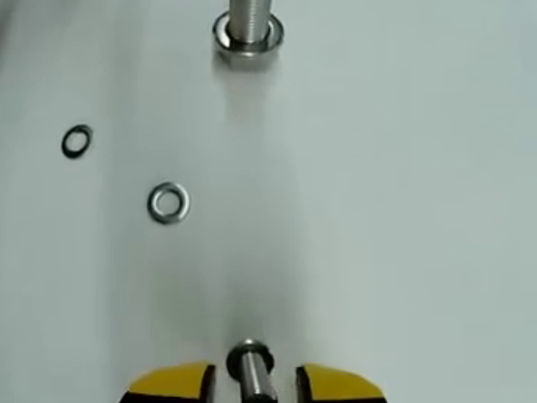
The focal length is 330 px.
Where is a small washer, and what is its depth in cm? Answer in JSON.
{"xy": [164, 216], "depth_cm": 14.6}
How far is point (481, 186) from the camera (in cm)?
15.4
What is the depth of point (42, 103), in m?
0.158
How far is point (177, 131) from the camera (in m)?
0.155
